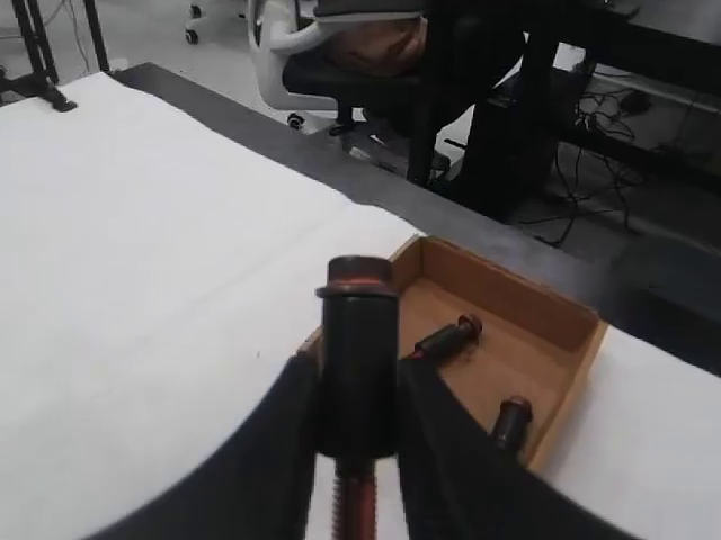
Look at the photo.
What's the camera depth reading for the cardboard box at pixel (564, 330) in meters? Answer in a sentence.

It's 0.41 m away.

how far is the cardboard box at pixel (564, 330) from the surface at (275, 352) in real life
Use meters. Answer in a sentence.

I get 0.21 m.

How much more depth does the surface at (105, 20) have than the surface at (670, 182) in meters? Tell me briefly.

About 0.86 m.

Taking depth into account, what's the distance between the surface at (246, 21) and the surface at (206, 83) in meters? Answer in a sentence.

The distance is about 0.75 m.

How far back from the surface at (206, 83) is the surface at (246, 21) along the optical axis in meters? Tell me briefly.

0.57 m behind.

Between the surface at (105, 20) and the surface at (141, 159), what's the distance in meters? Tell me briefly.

roughly 2.67 m

